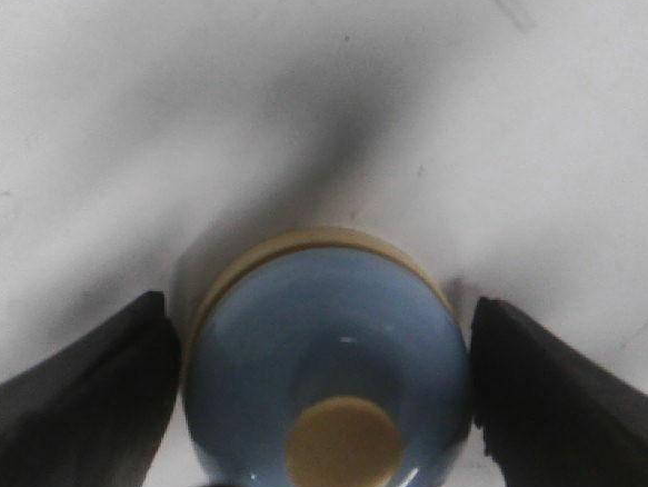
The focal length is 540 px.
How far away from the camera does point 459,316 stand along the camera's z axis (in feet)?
0.443

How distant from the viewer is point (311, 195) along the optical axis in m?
0.127

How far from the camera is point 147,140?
12.2 centimetres

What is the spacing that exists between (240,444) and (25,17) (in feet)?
0.324

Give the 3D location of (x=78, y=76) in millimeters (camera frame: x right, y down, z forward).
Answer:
(-54, -37, 119)

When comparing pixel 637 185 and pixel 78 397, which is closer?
pixel 78 397

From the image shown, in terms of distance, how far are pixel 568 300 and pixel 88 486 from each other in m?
0.111

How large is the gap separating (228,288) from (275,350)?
2.5cm

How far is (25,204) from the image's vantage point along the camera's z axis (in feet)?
0.402

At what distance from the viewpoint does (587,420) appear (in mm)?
78

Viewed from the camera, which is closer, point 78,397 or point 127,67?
point 78,397

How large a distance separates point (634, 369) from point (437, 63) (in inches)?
3.63

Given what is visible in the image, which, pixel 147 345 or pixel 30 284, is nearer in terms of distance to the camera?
pixel 147 345

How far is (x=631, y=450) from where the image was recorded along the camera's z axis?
69 millimetres

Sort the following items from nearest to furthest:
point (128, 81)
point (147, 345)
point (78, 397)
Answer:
point (78, 397)
point (147, 345)
point (128, 81)

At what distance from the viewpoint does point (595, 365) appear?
87 mm

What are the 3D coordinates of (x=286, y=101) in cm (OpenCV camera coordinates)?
(-0.9, -3.2, 12.3)

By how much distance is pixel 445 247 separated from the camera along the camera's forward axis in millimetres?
132

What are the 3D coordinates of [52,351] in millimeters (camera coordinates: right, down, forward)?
(-62, 25, 129)

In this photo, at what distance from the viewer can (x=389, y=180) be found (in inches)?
5.05

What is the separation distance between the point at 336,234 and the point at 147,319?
0.145 feet

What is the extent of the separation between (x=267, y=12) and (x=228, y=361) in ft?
0.248

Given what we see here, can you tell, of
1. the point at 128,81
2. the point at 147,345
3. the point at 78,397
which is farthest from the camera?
the point at 128,81
